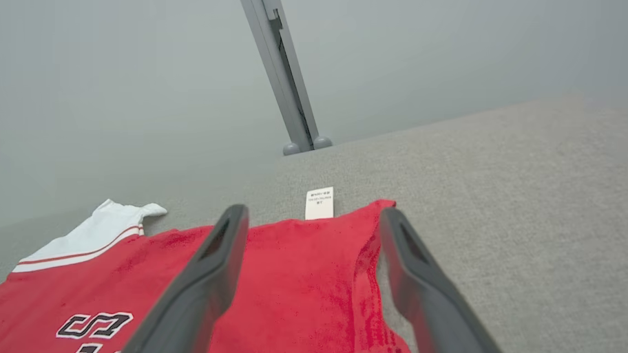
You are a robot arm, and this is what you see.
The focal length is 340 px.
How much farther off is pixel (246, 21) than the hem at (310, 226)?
33.2 centimetres

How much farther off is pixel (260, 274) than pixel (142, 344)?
18.5 centimetres

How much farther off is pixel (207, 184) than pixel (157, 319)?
36.4 centimetres

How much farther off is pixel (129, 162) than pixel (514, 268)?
58.2 centimetres

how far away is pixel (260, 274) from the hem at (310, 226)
5.9 centimetres

